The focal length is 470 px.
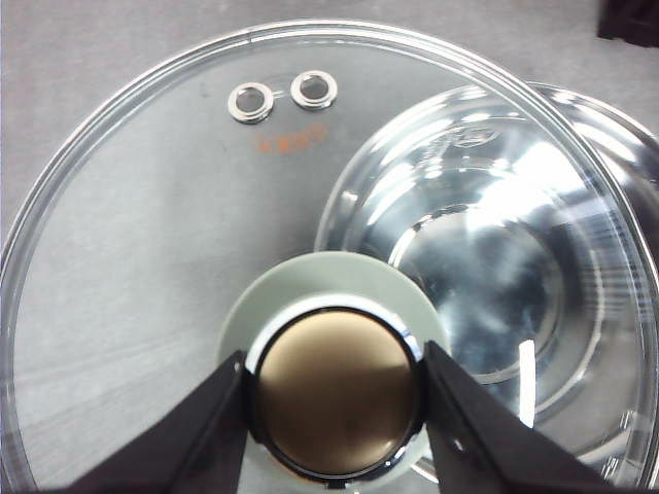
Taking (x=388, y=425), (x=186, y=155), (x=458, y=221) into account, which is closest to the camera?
(x=388, y=425)

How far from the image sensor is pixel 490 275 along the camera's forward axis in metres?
0.356

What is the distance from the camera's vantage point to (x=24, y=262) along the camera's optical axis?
0.541 feet

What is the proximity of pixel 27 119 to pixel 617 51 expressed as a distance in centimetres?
55.8

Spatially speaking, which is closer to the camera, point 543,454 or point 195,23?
point 543,454

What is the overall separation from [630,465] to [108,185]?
42.0 centimetres

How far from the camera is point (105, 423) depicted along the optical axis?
38.1cm

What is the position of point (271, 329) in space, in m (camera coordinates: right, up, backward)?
(-0.014, -0.017, -0.094)

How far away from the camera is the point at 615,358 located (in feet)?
1.058

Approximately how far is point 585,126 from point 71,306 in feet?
1.360

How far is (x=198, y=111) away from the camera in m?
0.430

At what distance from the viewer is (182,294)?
15.78 inches

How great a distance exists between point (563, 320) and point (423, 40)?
0.838 feet

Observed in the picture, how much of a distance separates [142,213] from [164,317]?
0.308ft

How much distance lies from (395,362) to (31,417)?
40.7cm

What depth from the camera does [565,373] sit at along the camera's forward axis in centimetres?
34.3

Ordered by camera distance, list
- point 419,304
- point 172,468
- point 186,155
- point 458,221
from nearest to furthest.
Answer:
1. point 172,468
2. point 419,304
3. point 458,221
4. point 186,155

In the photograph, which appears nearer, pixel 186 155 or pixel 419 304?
pixel 419 304

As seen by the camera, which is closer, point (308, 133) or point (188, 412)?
point (188, 412)

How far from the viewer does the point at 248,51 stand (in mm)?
179

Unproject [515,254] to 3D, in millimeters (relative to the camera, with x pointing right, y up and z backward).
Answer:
(129, -6, -352)

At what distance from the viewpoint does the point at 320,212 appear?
0.414 m

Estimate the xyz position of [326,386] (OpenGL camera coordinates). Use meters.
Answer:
(-0.003, -0.027, -0.091)
